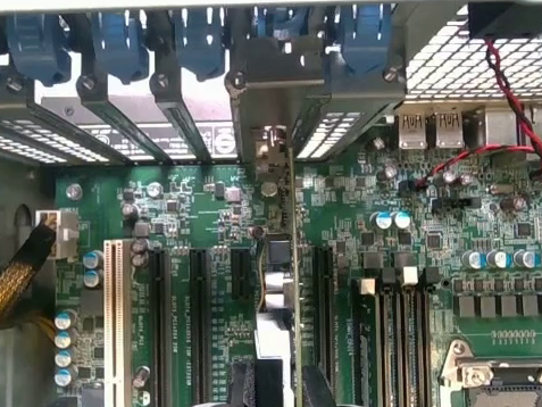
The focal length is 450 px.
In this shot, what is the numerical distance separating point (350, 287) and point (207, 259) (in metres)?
0.073

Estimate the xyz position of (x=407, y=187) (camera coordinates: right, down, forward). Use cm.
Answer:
(6.9, -0.8, 23.1)

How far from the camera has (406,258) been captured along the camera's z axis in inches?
8.99

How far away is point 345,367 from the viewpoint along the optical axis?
0.740 ft

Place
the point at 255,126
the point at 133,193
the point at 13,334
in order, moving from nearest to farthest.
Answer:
the point at 255,126, the point at 13,334, the point at 133,193

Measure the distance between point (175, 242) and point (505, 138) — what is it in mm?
162

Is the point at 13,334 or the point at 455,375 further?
the point at 455,375

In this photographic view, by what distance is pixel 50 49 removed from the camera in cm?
10.7

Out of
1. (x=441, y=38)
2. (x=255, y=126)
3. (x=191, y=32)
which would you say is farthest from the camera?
(x=255, y=126)

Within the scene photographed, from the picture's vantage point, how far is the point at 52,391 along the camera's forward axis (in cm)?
22.3

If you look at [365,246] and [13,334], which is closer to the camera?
[13,334]

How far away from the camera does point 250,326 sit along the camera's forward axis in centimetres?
22.4

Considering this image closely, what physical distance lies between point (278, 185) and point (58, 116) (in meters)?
0.119

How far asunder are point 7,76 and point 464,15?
0.402 ft

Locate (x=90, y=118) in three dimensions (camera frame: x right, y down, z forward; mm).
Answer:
(-59, -28, 143)

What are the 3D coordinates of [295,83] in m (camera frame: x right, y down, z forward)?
(0.007, -0.032, 0.121)

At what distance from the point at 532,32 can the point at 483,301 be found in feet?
0.510

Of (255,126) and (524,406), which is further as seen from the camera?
(524,406)

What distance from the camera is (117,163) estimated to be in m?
0.221

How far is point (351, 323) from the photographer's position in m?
0.227

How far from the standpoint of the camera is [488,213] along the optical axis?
0.234 m

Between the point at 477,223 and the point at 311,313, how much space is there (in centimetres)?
9.6

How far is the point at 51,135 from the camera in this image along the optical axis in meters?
0.155
